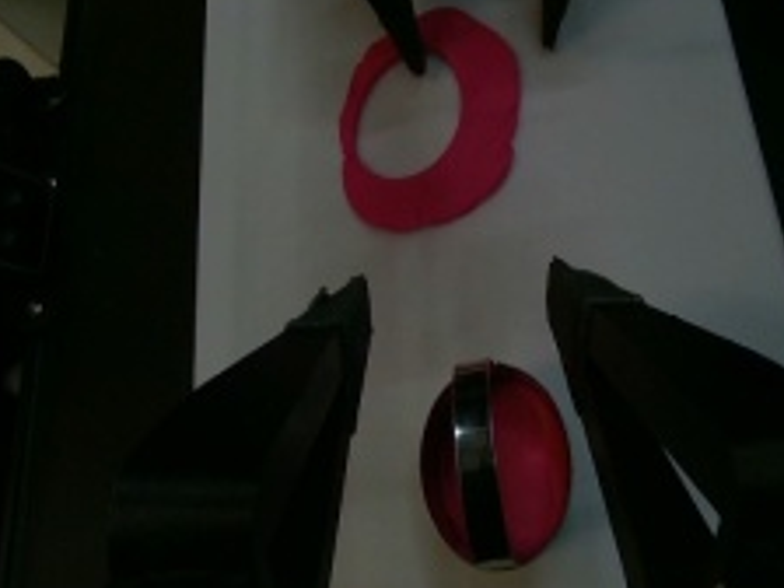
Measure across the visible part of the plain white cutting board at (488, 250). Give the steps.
Real size ≈ 25.4 cm
Opposite edges: (202, 326), (764, 179)
Apparent size = √((764 - 202)² + (326 - 179)²) = 581 px
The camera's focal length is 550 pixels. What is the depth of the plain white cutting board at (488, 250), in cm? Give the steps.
Distance = focal length × real size / apparent size = 550 × 25.4 / 581 = 24.0 cm
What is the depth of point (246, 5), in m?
0.314
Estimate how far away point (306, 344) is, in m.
0.105
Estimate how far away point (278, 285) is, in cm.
26.2
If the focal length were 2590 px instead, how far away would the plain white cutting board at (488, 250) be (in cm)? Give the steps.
Distance = focal length × real size / apparent size = 2590 × 25.4 / 581 = 113.2 cm
